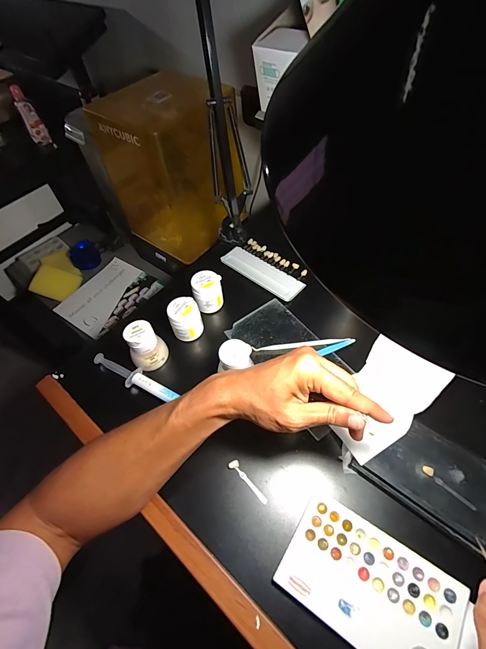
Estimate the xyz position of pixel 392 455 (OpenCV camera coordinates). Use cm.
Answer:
(16.7, 14.6, 35.0)

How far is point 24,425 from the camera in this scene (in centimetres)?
151.8

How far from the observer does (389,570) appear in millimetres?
295

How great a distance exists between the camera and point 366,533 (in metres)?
0.312

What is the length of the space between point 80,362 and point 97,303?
5.82 inches

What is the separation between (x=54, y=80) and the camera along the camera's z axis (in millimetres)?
868

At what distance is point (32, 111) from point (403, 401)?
39.99 inches

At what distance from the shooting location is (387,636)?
0.270 metres

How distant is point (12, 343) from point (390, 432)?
5.367 ft

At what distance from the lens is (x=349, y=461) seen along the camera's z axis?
35.7 centimetres

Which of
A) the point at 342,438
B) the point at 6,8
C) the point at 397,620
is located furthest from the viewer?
the point at 6,8

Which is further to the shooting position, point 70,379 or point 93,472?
point 70,379

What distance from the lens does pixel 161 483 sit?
1.063ft

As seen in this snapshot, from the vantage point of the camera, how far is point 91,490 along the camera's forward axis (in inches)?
11.79

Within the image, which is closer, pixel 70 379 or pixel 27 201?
pixel 70 379

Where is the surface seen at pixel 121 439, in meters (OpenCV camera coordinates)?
(-0.118, 0.112, 0.306)

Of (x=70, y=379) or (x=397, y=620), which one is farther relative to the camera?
(x=70, y=379)

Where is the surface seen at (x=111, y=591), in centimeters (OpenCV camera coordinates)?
(-22.4, 45.2, 53.3)

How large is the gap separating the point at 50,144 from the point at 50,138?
0.017 meters

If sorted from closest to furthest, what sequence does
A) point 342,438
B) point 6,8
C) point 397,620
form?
point 397,620
point 342,438
point 6,8

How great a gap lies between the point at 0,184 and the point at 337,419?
0.997m

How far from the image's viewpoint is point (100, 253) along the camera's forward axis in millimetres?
869

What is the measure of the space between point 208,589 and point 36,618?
14.1 centimetres
